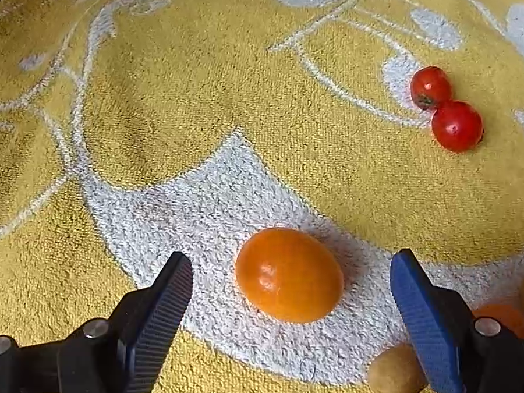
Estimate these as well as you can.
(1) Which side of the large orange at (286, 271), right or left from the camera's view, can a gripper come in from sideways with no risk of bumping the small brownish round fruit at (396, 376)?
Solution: left
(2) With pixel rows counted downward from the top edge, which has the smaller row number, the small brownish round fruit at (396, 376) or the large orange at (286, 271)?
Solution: the large orange
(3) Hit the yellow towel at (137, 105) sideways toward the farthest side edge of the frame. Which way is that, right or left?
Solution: right
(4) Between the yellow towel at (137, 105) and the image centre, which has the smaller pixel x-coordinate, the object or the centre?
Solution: the object
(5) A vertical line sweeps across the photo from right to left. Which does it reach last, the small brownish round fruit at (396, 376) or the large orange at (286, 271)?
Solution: the large orange
